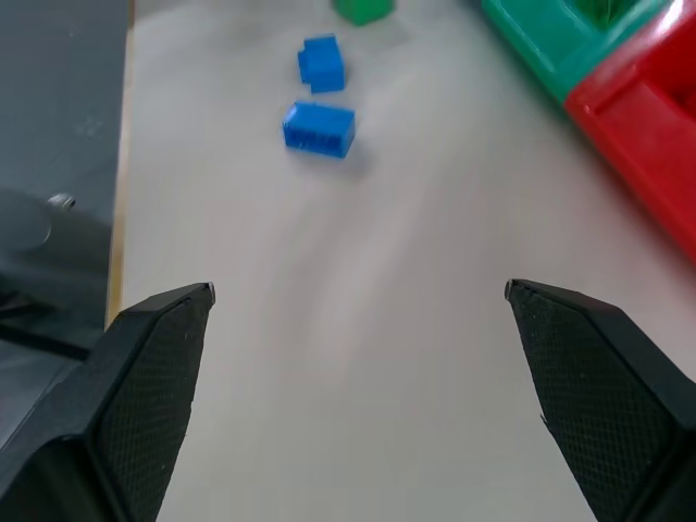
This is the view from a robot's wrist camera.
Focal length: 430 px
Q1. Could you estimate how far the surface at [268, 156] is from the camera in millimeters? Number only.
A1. 223

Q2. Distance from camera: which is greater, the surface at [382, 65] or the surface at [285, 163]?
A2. surface at [382, 65]

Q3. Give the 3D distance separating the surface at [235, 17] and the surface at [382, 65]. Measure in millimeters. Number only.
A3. 115

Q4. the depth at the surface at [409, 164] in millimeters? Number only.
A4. 215

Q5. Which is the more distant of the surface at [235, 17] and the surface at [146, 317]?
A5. surface at [235, 17]

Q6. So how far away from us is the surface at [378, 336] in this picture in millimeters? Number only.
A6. 167

